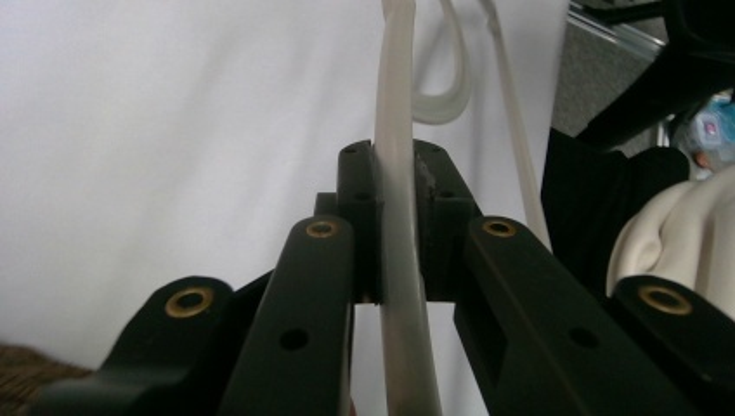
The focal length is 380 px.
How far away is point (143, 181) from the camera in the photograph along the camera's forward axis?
24.1cm

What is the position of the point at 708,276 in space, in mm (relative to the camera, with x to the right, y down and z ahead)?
(267, 54, 290)

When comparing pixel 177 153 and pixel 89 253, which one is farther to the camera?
pixel 177 153

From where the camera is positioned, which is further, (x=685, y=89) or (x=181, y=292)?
(x=685, y=89)

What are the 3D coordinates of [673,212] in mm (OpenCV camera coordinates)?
(280, 5, 338)

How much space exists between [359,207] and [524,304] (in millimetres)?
41

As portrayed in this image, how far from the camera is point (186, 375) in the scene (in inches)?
1.96

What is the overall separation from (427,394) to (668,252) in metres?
0.35

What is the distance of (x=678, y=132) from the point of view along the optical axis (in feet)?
3.29

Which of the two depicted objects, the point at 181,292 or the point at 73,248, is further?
the point at 73,248

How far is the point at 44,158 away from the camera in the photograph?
232 millimetres

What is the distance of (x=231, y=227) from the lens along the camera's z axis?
247 mm

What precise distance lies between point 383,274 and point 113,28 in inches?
11.38

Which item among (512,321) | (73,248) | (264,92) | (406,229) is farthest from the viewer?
(264,92)

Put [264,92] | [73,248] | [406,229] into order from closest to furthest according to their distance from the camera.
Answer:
[406,229], [73,248], [264,92]

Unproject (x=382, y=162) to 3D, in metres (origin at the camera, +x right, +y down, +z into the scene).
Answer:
(0.004, -0.012, 0.100)

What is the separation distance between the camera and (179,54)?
26.7 cm

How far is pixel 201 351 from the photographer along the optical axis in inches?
2.11

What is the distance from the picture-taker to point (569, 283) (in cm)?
6.4

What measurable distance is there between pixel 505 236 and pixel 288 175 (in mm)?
206

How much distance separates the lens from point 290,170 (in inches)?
10.46

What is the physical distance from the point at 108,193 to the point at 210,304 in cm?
22.1

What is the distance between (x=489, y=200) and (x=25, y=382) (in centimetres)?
30.7
